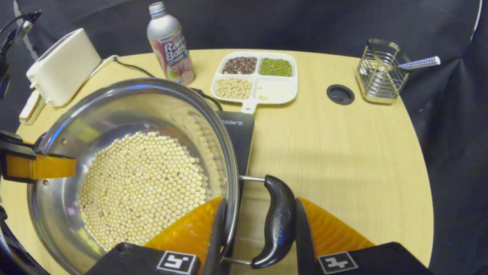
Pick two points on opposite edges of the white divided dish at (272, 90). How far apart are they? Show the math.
True size ~ 16.5 cm
Edge pixels: (212, 80), (297, 83)
Size in pixels = sqrt((297 - 212)**2 + (83 - 80)**2) = 85 px
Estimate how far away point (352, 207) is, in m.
0.227
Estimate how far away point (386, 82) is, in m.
0.301
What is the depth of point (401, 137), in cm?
28.9
